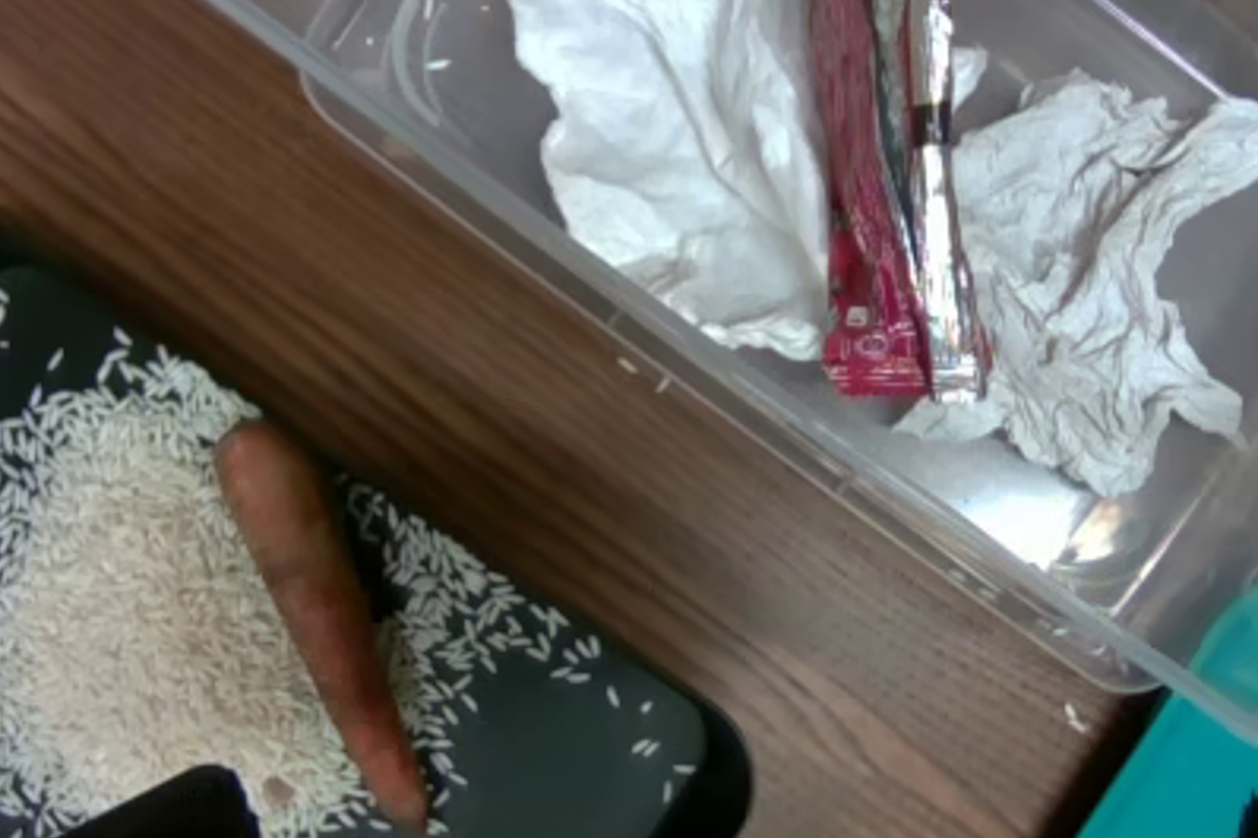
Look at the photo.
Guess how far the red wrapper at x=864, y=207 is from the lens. 26.2 cm
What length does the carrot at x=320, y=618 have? 11.9 cm
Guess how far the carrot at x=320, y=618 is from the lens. 27.8 cm
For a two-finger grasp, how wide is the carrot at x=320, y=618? 2.2 cm
